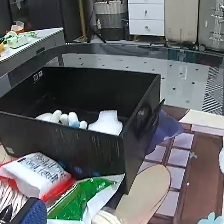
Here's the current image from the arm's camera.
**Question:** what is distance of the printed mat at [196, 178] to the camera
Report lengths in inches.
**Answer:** Roughly 8.2 in.

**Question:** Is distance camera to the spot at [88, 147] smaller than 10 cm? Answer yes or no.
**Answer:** No.

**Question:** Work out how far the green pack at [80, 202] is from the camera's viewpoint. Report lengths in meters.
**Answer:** Roughly 0.151 m.

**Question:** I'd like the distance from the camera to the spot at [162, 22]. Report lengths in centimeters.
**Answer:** Roughly 185.4 cm.

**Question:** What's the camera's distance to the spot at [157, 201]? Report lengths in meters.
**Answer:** Roughly 0.191 m.

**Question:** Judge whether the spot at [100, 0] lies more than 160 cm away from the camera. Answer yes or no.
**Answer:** Yes.

